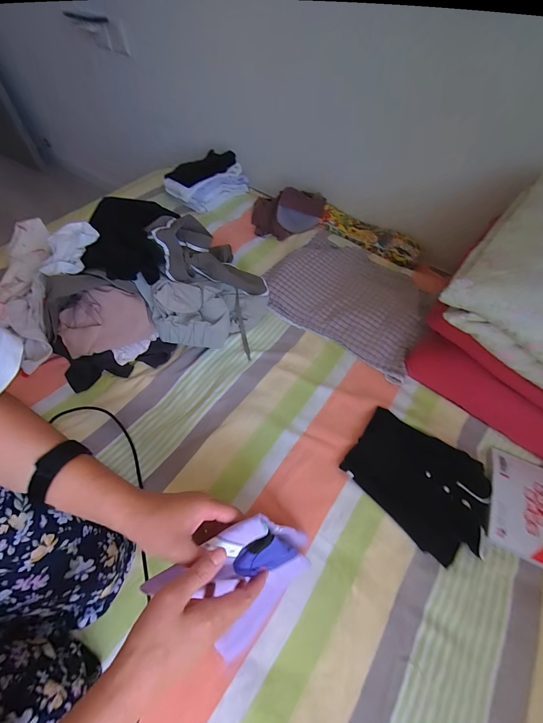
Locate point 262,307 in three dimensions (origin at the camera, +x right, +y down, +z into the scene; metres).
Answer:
(-0.022, -0.138, 0.736)

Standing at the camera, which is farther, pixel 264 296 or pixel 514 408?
pixel 264 296

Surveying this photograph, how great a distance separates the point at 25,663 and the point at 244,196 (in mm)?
1177

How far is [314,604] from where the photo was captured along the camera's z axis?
0.42m

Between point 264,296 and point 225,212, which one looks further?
point 225,212

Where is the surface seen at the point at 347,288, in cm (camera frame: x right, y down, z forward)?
(20.5, -19.7, 78.1)

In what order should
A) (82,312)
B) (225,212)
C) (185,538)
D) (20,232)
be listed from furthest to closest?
(225,212), (20,232), (82,312), (185,538)

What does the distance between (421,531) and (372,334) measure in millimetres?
404

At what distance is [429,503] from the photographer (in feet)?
1.61

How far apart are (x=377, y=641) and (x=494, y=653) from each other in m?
0.16

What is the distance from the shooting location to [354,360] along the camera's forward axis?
0.67 meters

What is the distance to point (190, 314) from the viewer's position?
2.063 ft

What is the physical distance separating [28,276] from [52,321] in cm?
16.2

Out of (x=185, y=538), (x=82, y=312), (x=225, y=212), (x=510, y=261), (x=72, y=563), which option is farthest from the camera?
(x=225, y=212)

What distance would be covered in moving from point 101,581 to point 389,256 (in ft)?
3.27

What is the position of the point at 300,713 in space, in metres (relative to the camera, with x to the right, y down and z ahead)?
(0.037, 0.449, 0.367)

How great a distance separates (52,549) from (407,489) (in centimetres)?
52.5

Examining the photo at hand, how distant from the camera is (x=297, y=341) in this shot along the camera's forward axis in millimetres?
691

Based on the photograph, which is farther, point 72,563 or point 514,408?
point 514,408

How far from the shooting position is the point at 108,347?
23.37 inches

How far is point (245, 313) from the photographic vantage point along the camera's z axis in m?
0.69

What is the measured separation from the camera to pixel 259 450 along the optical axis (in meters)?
0.54

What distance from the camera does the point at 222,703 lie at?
0.37 metres
